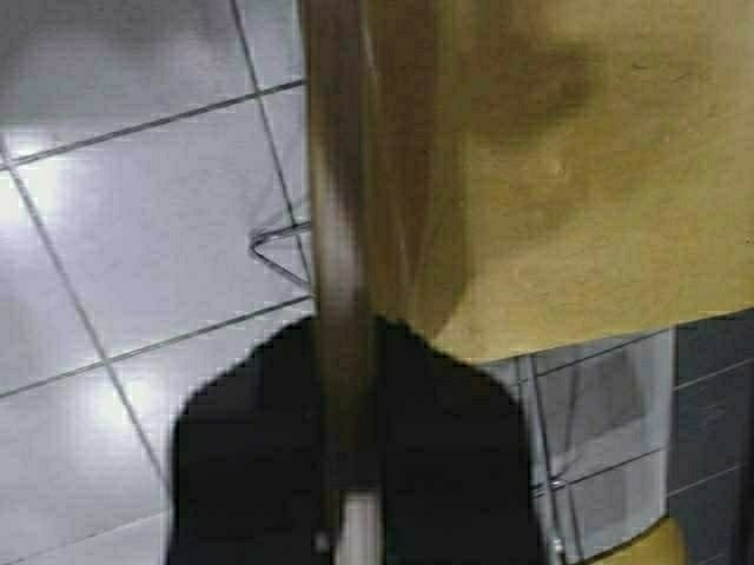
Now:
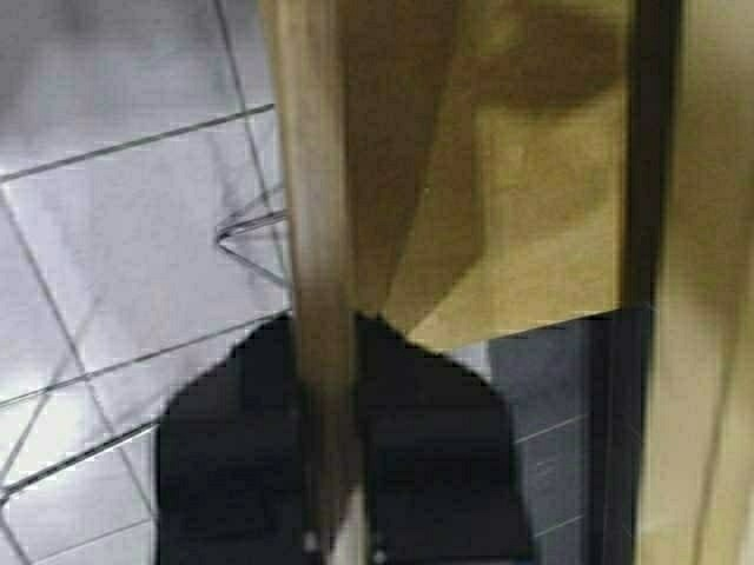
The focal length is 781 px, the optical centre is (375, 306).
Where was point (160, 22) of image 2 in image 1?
out of view
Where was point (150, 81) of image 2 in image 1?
out of view
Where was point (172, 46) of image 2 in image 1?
out of view
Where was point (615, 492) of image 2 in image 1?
out of view
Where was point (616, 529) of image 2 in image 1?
out of view
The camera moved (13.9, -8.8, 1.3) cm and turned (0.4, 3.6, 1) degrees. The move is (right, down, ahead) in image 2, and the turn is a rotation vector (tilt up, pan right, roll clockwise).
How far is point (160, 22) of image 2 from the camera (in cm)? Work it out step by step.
Same point in image 1: out of view, so can't triangulate
Depth by eye: about 77.6 cm
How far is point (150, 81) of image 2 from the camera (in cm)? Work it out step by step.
Same point in image 1: out of view, so can't triangulate
Depth by eye: about 79.8 cm
